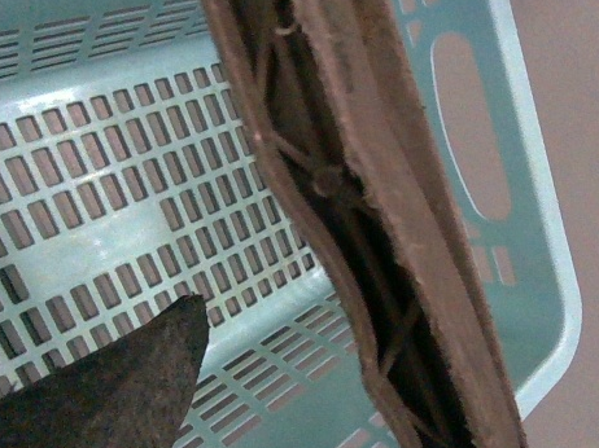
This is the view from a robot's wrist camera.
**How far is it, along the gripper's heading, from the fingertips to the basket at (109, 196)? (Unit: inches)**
8 inches

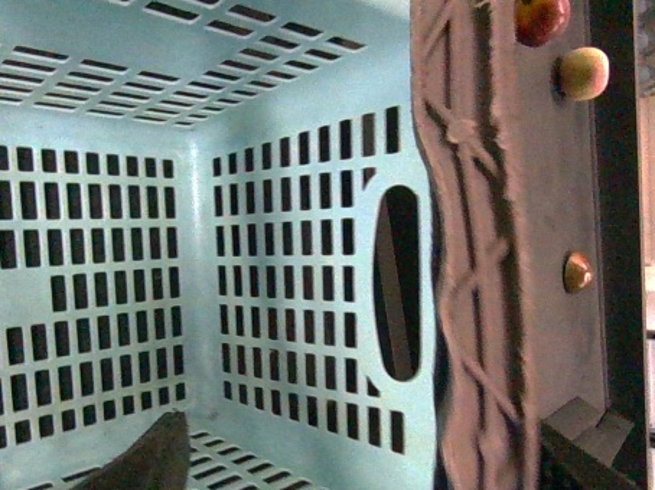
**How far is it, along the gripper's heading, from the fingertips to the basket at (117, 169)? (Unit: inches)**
11 inches

